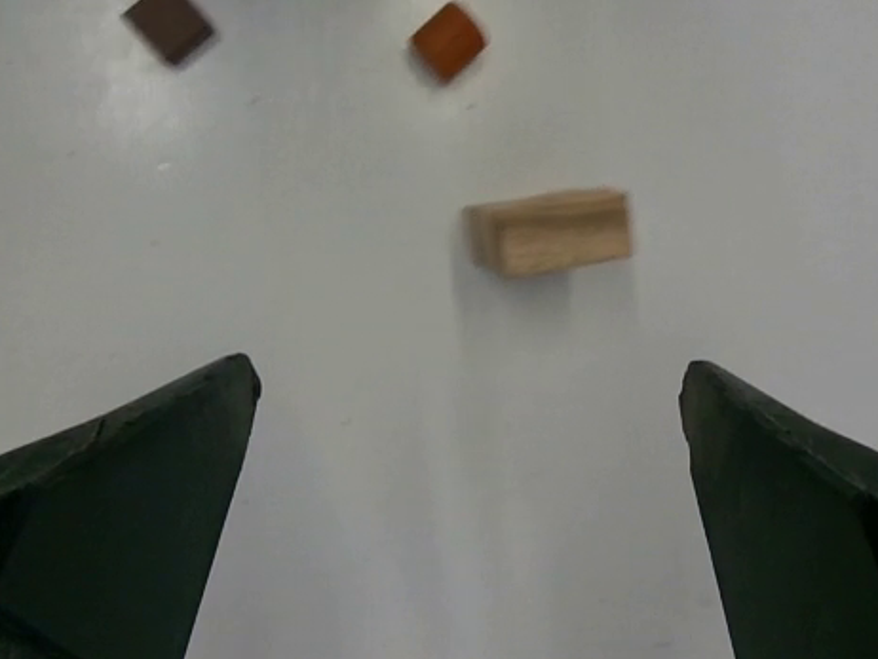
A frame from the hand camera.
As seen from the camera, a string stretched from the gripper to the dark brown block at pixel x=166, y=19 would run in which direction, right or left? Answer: left
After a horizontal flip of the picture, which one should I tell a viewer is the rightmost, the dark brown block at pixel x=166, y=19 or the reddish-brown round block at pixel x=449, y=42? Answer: the dark brown block
